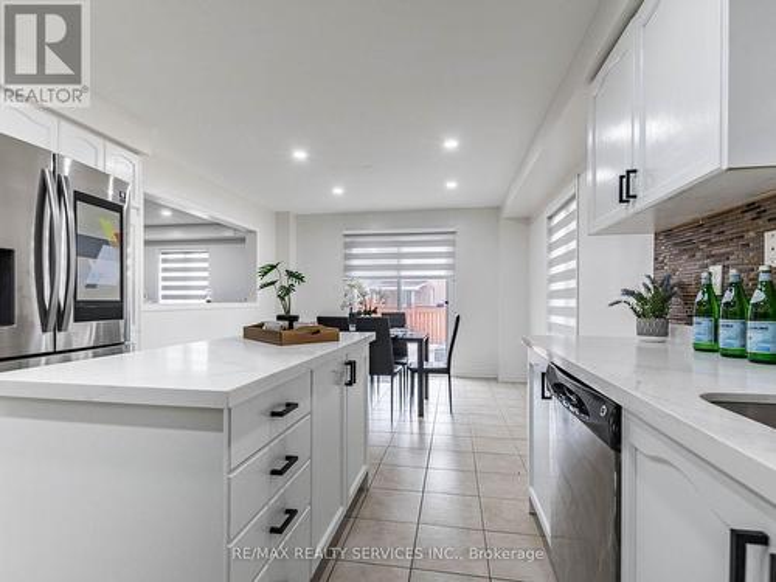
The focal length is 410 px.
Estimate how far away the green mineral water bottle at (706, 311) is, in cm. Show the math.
Opposite edges: (706, 270), (704, 351)
Physical span ≈ 31.2 cm
Span in pixels = √((706 − 704)² + (351 − 270)²) = 81 px
Distance = focal length × physical span ÷ span in pixels = 410 × 31.2 ÷ 81 = 157.9 cm
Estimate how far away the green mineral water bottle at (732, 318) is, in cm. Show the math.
Opposite edges: (734, 268), (731, 357)
Physical span ≈ 29.7 cm
Span in pixels = √((734 − 731)² + (357 − 268)²) = 89 px
Distance = focal length × physical span ÷ span in pixels = 410 × 29.7 ÷ 89 = 136.8 cm
